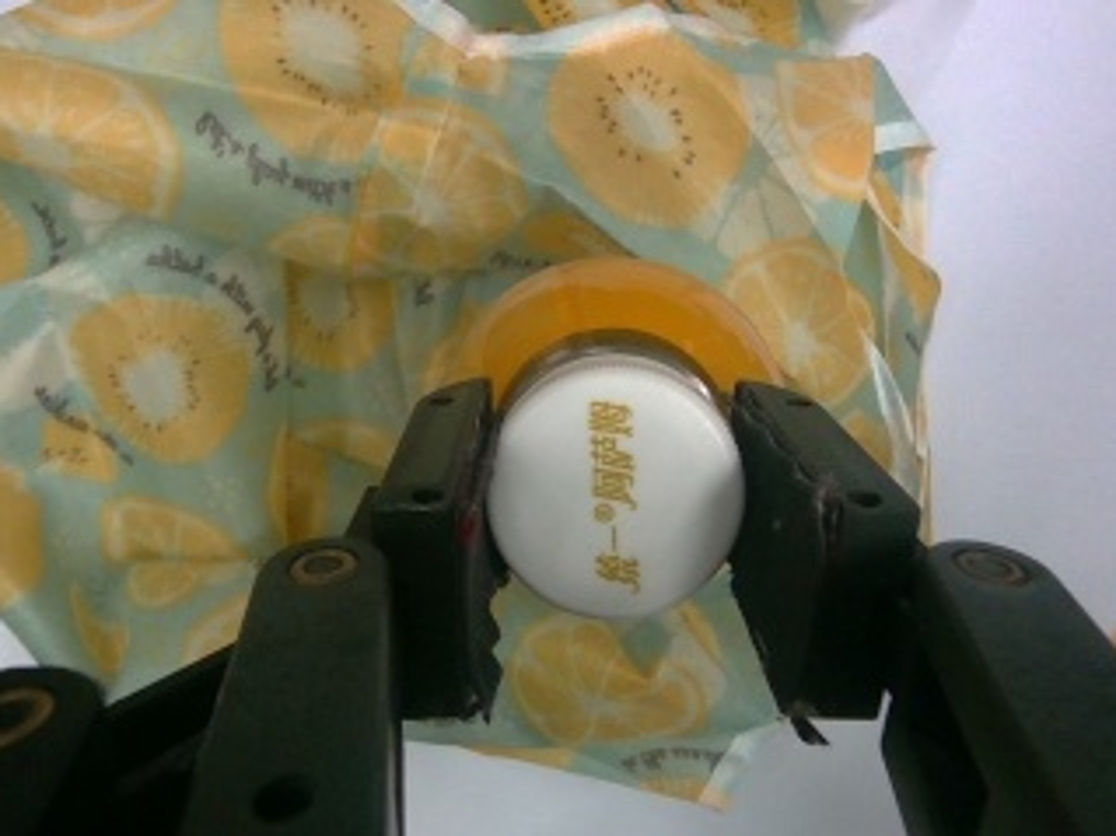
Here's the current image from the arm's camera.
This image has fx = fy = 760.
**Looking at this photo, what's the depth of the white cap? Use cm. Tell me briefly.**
Around 9.2 cm.

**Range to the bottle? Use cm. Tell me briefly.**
9.7 cm from the camera.

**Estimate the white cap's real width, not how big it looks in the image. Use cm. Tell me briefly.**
3.0 cm

